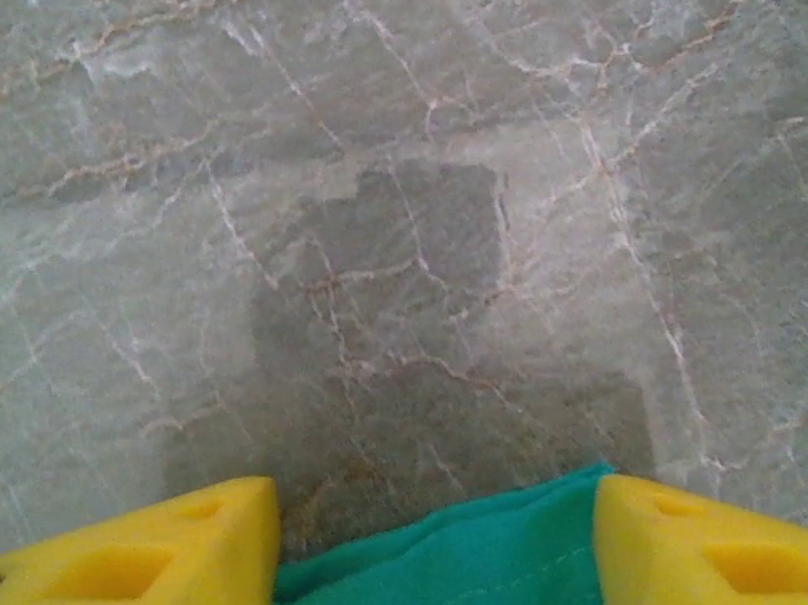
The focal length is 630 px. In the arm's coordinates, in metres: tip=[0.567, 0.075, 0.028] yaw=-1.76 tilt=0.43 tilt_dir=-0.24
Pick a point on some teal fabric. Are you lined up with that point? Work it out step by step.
Teal fabric: at (493, 578)
Where the gripper would land: (435, 496)
Offset right in the picture ≈ 0.008 m
Offset up in the picture ≈ -0.011 m
Picture right, in the arm's axes = (cos(yaw), sin(yaw)) = (cos(-1.76), sin(-1.76)) = (-0.188, -0.982)
Picture up, in the arm's axes = (-sin(yaw), cos(yaw)) = (0.982, -0.188)
Move = offset right * picture right + offset up * picture up = 0.008 * (-0.188, -0.982) + (-0.011) * (0.982, -0.188) = (-0.012, -0.006) m
New position = tip + move = (0.567, 0.075) + (-0.012, -0.006) = (0.555, 0.069) m
Distance to move = sqrt((-0.012)^2 + (-0.006)^2) = 0.013 m
Lined up (within 0.02 m)? 0.013 < 0.02, so yes
